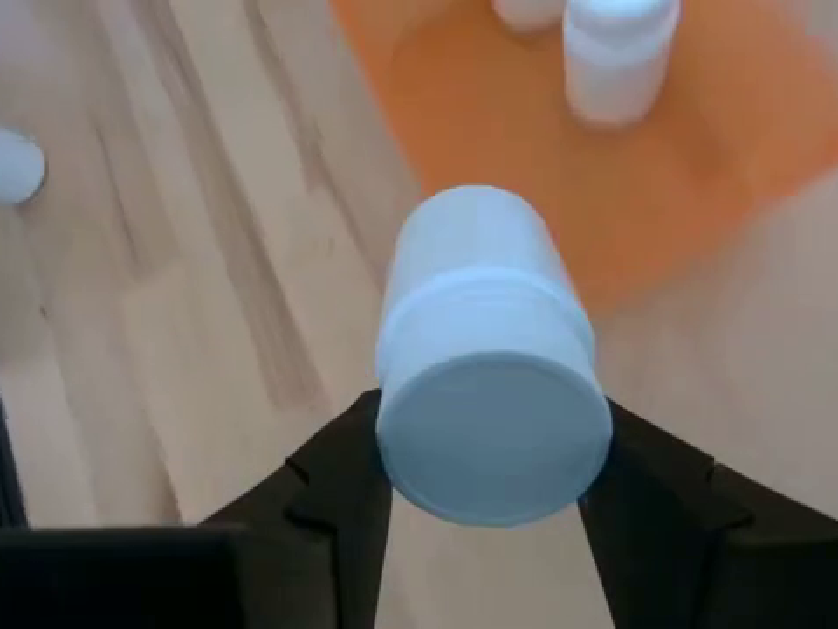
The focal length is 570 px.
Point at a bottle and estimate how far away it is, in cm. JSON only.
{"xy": [620, 32], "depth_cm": 18.7}
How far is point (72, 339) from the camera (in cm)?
31.3
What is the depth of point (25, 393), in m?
0.32
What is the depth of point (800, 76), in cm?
22.7
